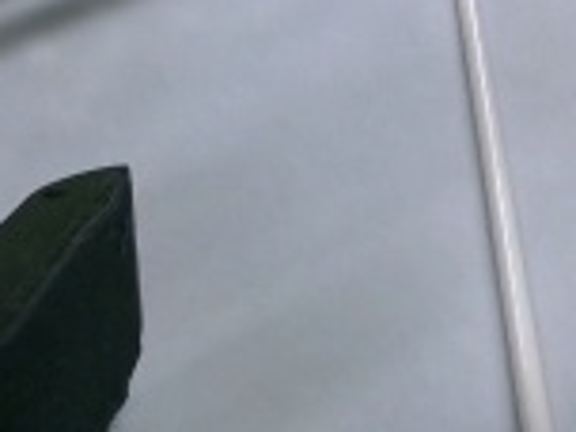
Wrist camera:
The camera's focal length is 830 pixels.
**what depth is the spot at (414,191) at
(in m) Round it.**
I'd estimate 0.17 metres.

**what is distance of the white chopstick at (513,274) to the camera
(in m) Round it.**
Close to 0.17 metres.

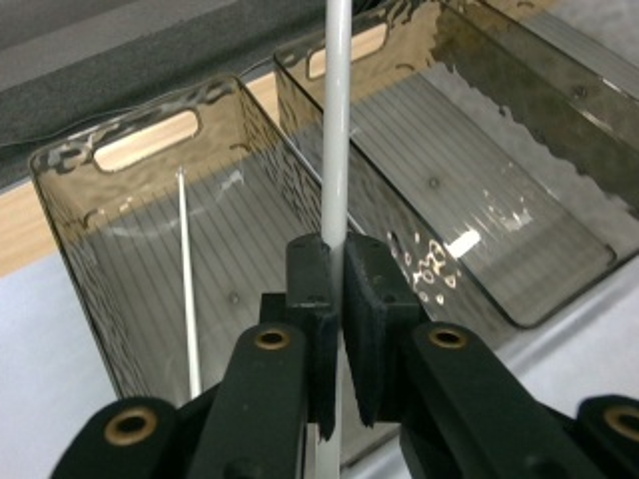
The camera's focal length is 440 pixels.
**what depth is the spot at (222,172) at
(in m) Round it.**
I'd estimate 0.36 metres.

**what is distance of the held chopstick at (336,128) to the camera
(in m) Round it.**
Close to 0.09 metres.

